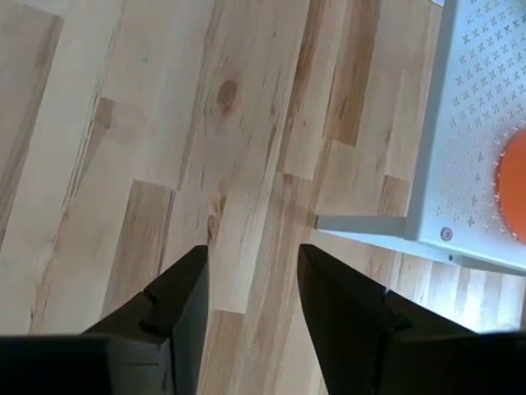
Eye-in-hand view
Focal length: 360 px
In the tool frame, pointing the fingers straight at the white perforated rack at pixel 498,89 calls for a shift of 20 cm right and 4 cm up.
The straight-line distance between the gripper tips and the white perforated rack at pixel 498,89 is 27 cm.
